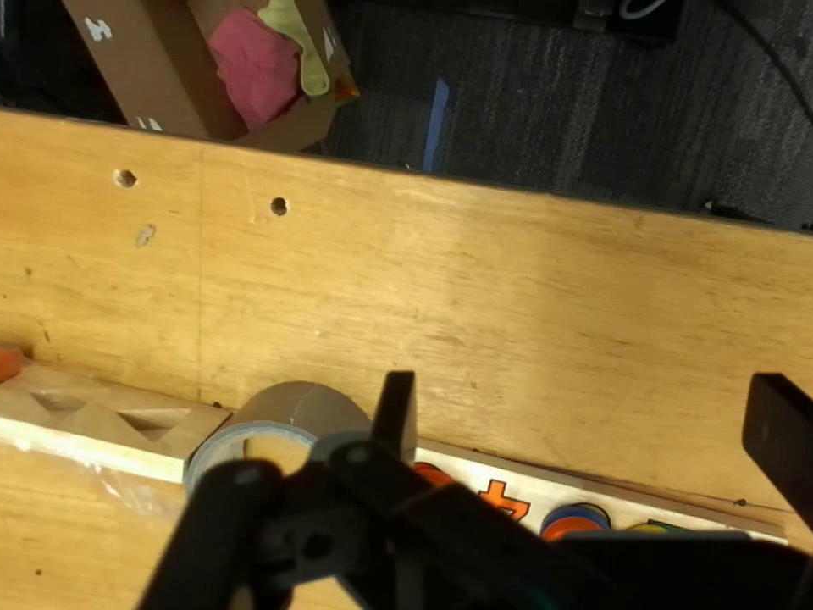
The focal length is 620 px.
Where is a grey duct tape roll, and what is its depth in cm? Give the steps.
Location: (299, 412)
Edge pixels: (195, 452), (349, 399)
Span in pixels = √((349 - 195)² + (452 - 399)²) = 163 px
True span ≈ 7.9 cm
Depth = focal length · true span / span in pixels = 620 · 7.9 / 163 = 30.0 cm
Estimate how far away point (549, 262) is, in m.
0.306
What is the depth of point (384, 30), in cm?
113.0
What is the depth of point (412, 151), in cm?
119.3
